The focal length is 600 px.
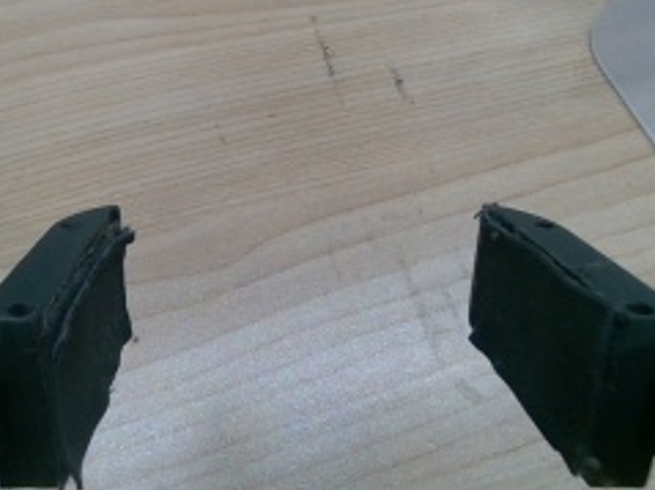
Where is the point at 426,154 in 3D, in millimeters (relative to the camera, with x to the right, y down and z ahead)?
(31, -29, 196)

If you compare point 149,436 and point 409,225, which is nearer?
point 149,436

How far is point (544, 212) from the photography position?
189mm

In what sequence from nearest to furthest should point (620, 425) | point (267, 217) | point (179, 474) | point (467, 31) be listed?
point (620, 425) < point (179, 474) < point (267, 217) < point (467, 31)

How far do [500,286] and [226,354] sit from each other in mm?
90

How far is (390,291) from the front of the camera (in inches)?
6.94

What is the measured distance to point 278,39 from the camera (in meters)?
0.215

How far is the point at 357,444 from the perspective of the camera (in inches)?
6.23

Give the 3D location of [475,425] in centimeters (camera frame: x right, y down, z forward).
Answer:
(3.7, 4.6, 16.2)

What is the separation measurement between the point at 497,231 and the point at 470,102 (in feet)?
0.383

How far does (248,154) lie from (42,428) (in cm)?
13.6

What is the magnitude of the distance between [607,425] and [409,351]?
0.090 m

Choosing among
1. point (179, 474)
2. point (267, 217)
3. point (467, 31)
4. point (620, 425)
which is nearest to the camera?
point (620, 425)

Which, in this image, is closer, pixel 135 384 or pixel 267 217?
pixel 135 384

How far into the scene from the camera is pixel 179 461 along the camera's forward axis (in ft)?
0.506

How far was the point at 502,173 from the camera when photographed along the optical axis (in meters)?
0.194

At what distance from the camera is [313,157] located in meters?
0.194

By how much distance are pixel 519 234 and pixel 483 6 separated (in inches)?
6.16

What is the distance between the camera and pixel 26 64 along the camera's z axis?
20.7 cm

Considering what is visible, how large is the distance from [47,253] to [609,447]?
7.8 centimetres

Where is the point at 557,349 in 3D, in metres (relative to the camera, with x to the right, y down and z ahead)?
(0.030, 0.014, 0.086)

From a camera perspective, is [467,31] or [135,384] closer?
[135,384]

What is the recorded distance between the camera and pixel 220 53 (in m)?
0.212
